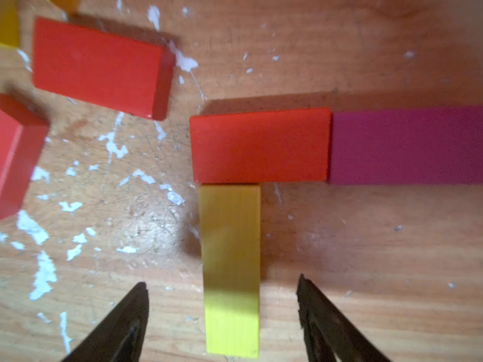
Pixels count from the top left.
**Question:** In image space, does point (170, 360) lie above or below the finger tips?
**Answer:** below

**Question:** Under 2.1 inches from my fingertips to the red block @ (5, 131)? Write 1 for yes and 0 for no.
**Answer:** 0

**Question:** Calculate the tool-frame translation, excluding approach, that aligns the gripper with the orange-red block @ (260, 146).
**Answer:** 0.6 inches right, then 2.4 inches up

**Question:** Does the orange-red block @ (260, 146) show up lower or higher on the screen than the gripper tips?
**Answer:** higher

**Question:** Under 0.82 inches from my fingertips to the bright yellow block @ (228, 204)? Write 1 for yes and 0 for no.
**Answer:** 0

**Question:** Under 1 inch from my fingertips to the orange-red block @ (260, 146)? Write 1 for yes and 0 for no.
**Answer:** 0

